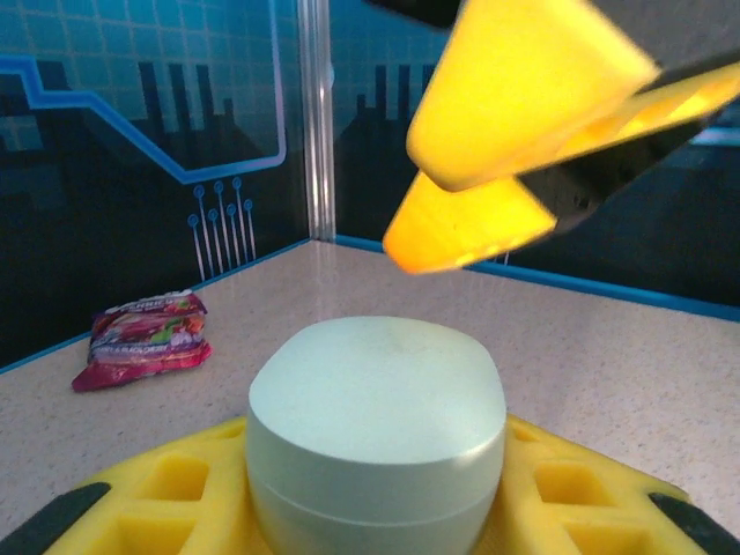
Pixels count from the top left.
Q: Quick one: the red snack packet located at x=145, y=339 nearer the lens than the spot at x=271, y=23? True or false?
A: True
Q: distance from camera to the pale blue charging case located at x=376, y=429? Roughly is fine. Say it as you would aloud.
A: Six centimetres
Q: What's the range from the camera to the spot at x=511, y=347? Roughly is fine. Say it as you would aloud.
A: Forty-nine centimetres
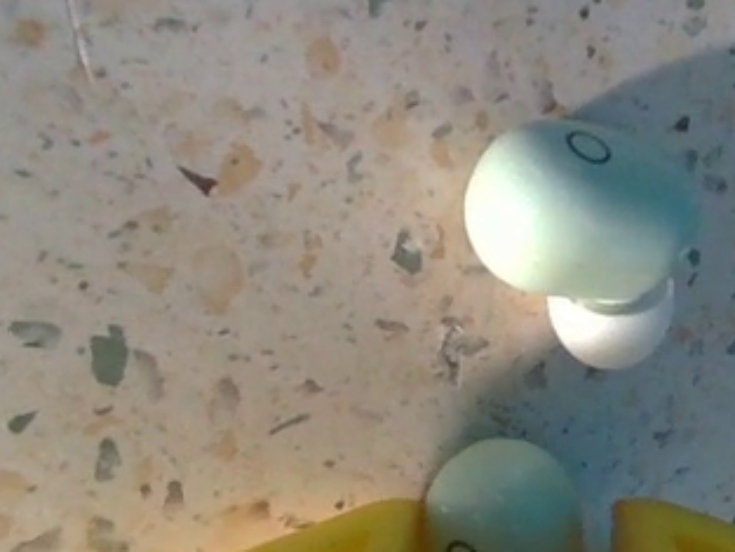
Q: distance from camera to the spot at x=85, y=449? Roughly is fine. Say it as you would aloud.
A: Eight centimetres
Q: What's the range from the camera to the pale blue earbud located at x=503, y=543? Roughly is fine. Say it as you would aloud.
A: Nine centimetres
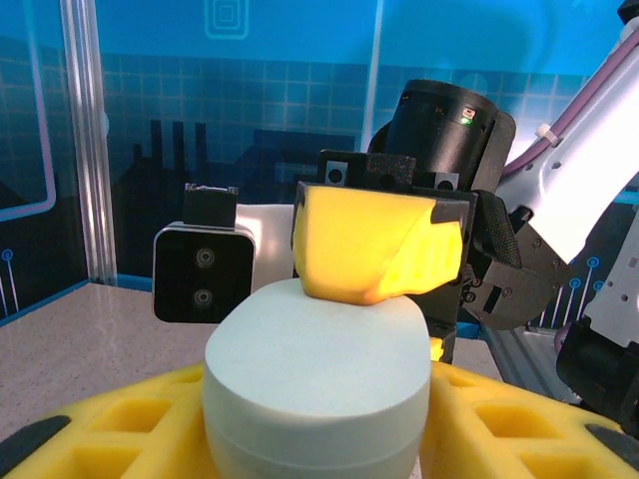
Q: distance from camera to the case located at x=318, y=369? Roughly is fine. Say it as you would aloud.
A: Six centimetres
Q: What's the range from the camera to the spot at x=430, y=42? Roughly is fine. Say it as you would aloud.
A: Fifty-nine centimetres
